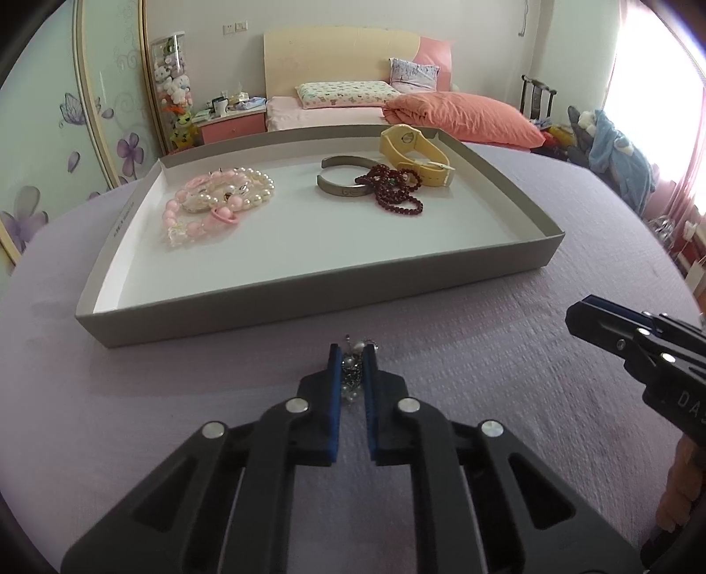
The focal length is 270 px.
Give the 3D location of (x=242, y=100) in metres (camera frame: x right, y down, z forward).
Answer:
(-0.743, -1.271, 1.408)

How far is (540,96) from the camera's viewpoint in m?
1.519

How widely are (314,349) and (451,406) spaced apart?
73 mm

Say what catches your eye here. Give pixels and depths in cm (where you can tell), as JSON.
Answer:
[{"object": "salmon quilt", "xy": [459, 119], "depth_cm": 89.0}, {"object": "yellow watch", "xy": [415, 155]}, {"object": "pink nightstand", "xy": [230, 126], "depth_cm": 140.5}, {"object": "small pearl chain", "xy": [353, 367]}, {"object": "grey tray", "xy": [309, 300], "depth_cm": 13.0}, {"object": "metal cuff", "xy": [340, 181], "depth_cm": 23.0}]

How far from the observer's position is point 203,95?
1377 millimetres

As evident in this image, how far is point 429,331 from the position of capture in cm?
14.1

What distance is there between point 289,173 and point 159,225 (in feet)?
0.427

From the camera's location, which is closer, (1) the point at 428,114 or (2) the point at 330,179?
(2) the point at 330,179

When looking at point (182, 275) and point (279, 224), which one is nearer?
point (182, 275)

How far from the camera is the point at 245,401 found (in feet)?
0.367

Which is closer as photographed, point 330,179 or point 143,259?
point 143,259

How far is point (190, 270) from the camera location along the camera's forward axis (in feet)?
0.521

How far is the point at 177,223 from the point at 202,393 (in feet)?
0.469

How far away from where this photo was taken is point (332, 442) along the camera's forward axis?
0.067 m

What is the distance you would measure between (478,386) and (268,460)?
10.8 cm

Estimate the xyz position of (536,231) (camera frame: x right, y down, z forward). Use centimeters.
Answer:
(14.9, -4.6, 17.8)

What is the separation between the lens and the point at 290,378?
0.397ft

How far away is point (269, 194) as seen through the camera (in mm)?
206
